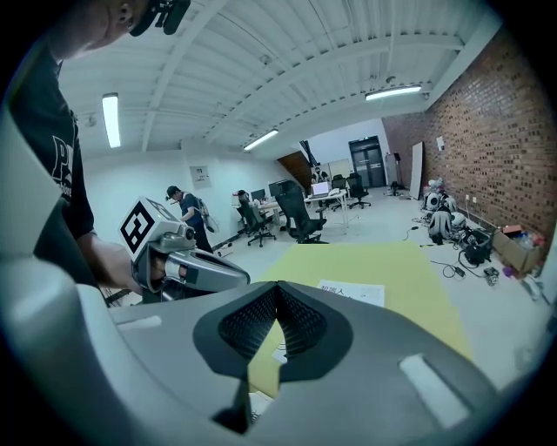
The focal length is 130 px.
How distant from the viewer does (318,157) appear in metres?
4.947

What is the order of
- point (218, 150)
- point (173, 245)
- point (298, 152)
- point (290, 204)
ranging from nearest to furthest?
point (173, 245) → point (290, 204) → point (218, 150) → point (298, 152)

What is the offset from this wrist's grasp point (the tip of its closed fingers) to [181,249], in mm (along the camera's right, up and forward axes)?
(-134, 8, 57)

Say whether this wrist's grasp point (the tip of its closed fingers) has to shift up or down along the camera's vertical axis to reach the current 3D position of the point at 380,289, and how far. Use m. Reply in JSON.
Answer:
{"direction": "down", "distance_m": 0.136}

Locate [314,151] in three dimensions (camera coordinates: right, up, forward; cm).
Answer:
(144.7, 271.9, 489.1)

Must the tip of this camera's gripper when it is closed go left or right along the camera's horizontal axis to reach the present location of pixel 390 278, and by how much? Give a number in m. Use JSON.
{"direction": "right", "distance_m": 0.333}

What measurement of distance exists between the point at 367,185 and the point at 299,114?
13.335 feet

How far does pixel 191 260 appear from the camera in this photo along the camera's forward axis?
14.2cm

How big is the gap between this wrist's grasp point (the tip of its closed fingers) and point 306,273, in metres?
0.389

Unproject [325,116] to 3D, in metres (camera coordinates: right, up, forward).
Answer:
(1.279, 2.770, 2.943)

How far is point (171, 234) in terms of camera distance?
0.520ft

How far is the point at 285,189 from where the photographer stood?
5.616 ft

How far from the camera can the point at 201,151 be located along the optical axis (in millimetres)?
2951

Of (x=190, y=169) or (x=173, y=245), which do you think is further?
(x=190, y=169)

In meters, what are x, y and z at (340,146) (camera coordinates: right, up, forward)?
(2.451, 2.840, 4.573)

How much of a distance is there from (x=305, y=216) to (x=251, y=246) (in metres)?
1.612

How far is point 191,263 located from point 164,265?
1.81 inches

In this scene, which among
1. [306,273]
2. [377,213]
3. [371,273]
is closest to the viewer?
[371,273]

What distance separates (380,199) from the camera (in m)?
4.012

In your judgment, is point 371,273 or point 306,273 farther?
point 306,273

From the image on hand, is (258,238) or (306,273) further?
(258,238)

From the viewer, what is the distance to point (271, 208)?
2.825m

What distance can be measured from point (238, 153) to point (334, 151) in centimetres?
365.5

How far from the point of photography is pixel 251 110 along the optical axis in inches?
93.51

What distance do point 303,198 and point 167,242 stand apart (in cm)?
163.2

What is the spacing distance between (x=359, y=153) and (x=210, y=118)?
5.344m

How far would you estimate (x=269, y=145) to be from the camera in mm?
4123
